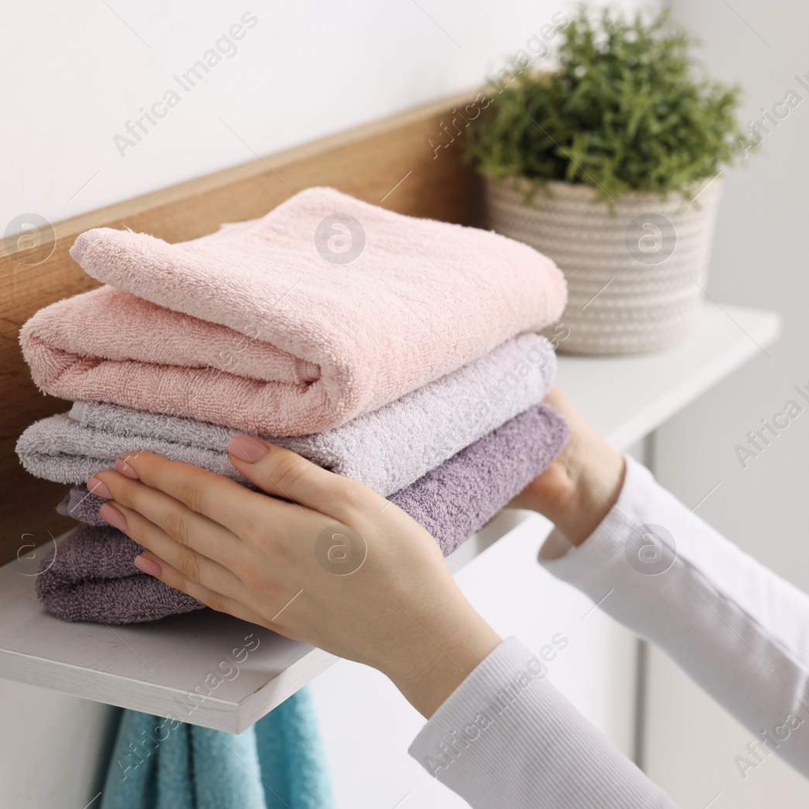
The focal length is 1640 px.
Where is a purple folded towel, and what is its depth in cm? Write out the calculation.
Position in the image: (428, 501)
Endpoints: (40, 591), (562, 446)
Apparent size = sqrt((562 - 40)**2 + (591 - 446)**2) = 542 px
True size ~ 24.9 cm
Depth = focal length * true size / apparent size = 1640 * 24.9 / 542 = 75.3 cm
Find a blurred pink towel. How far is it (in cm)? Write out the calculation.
Position in the image: (286, 315)
Endpoints: (22, 345), (562, 281)
Apparent size = sqrt((562 - 22)**2 + (345 - 281)**2) = 544 px
True size ~ 24.1 cm
Depth = focal length * true size / apparent size = 1640 * 24.1 / 544 = 72.7 cm
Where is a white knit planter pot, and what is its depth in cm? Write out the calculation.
Position in the image: (616, 260)
Endpoints: (489, 196), (700, 300)
Apparent size = sqrt((700 - 489)**2 + (300 - 196)**2) = 235 px
True size ~ 14.6 cm
Depth = focal length * true size / apparent size = 1640 * 14.6 / 235 = 101.9 cm
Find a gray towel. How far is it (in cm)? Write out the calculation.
Position in the image: (338, 450)
Endpoints: (21, 458), (543, 398)
Apparent size = sqrt((543 - 21)**2 + (458 - 398)**2) = 525 px
True size ~ 23.7 cm
Depth = focal length * true size / apparent size = 1640 * 23.7 / 525 = 74.0 cm
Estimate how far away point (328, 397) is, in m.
0.693
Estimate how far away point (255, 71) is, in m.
0.867
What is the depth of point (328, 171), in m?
0.911
